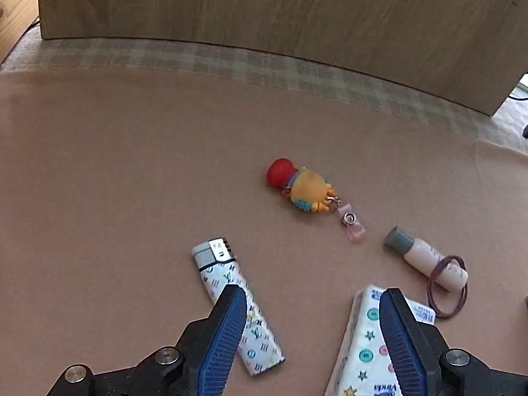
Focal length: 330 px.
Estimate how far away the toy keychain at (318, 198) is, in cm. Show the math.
Real span ≈ 8.3 cm
Opposite edges: (273, 162), (364, 235)
Span in the image = √((364 − 273)² + (235 − 162)²) = 117 px
Distance from the camera = focal length × real span ÷ span in the image = 330 × 8.3 ÷ 117 = 23.4 cm
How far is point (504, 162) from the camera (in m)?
0.349
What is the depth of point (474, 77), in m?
0.336
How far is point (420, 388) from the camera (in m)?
0.068
